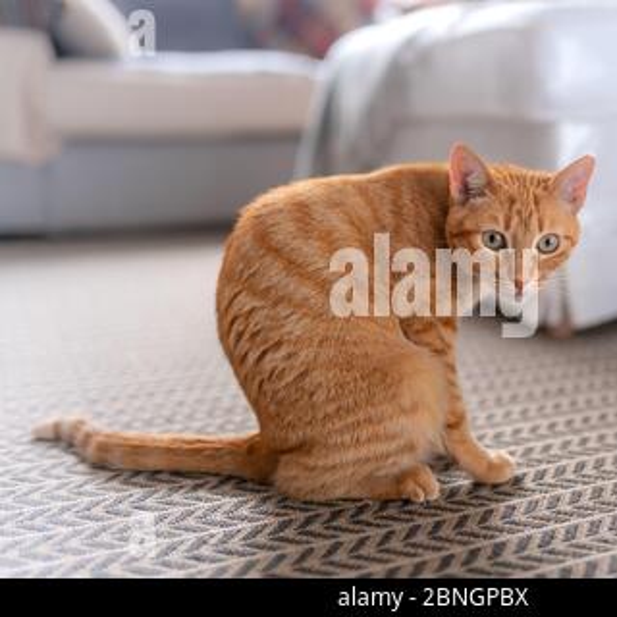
Query: What's nearer the camera in this picture, the sofa cushion seen at column 182, row 95 or the surface at column 58, row 459? Format: JSON
Result: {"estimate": "surface at column 58, row 459"}
Query: I'd like to know the distance between the sofa cushion seen at column 182, row 95 and the ginger tabby cat seen at column 355, row 361. In meters, please. Format: JSON
Result: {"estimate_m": 1.90}
Query: Which has the larger distance to the camera, the surface at column 263, row 232 or the surface at column 33, row 29? Format: JSON
Result: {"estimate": "surface at column 33, row 29"}
Query: how about the ginger tabby cat seen at column 355, row 361, is it farther than 3 m from the camera
Format: JSON
Result: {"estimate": false}
Query: How far back from the lens is the surface at column 238, row 496? In meters, please. Format: JSON
Result: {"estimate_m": 1.37}
